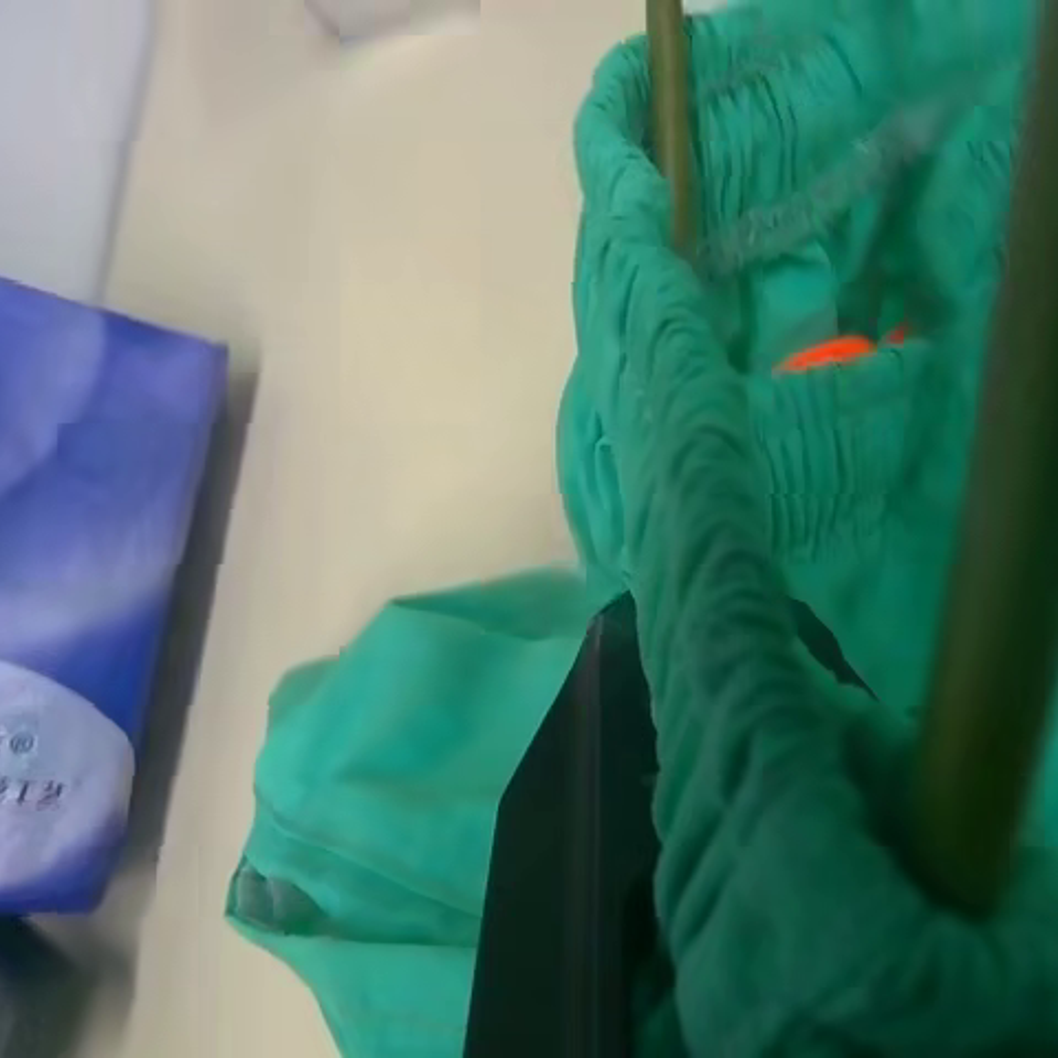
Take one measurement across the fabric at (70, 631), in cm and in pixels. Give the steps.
Real span ≈ 23.8 cm
Endpoints: (70, 303), (70, 909)
Span in the image = 909 - 303 = 606 px
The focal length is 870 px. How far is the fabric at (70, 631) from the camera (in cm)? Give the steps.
Depth = focal length * real span / span in the image = 870 * 23.8 / 606 = 34.2 cm
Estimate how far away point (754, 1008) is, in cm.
5.6
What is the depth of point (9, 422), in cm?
33.0
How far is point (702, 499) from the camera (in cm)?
6.7
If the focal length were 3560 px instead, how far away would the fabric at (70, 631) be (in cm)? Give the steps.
Depth = focal length * real span / span in the image = 3560 * 23.8 / 606 = 139.8 cm
